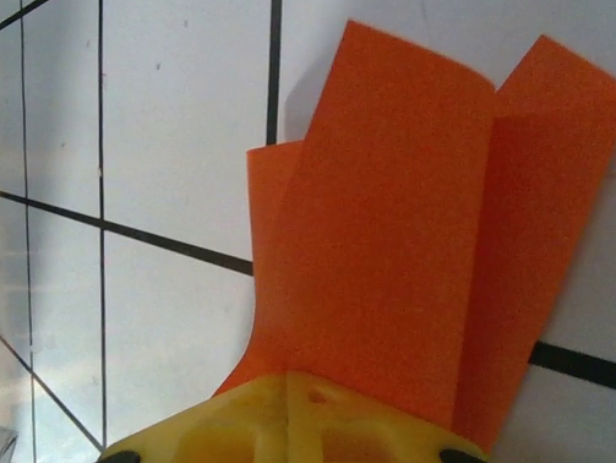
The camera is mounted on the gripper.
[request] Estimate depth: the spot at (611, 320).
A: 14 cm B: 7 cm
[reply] B
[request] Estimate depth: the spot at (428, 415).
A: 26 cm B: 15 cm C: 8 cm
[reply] C
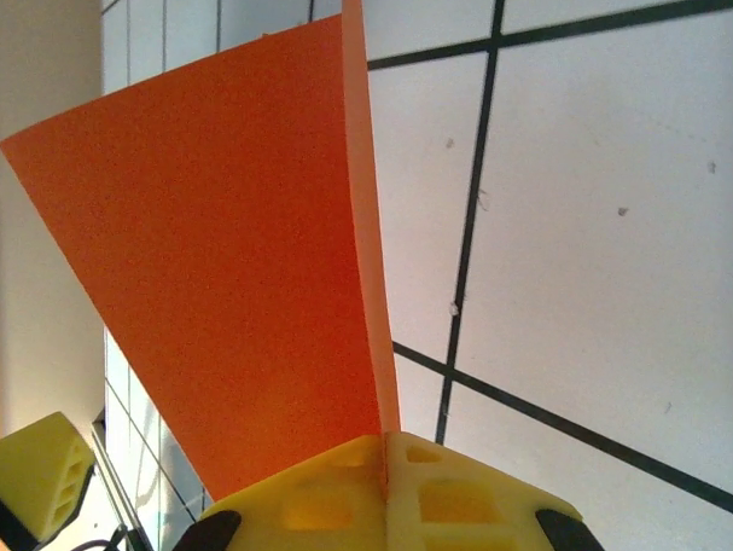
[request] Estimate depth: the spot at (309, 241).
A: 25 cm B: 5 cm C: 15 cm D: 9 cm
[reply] D
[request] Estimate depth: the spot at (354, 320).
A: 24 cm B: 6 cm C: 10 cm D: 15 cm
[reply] C
